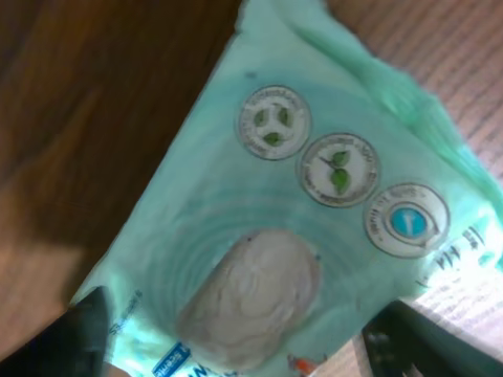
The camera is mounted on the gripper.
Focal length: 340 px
Question: What do the fingertips have to move, sideways, up/down and forward/back, to reach the teal pouch located at (323, 205)? (in inches)
Answer: right 0.8 inches, then up 1.5 inches, then back 0.4 inches

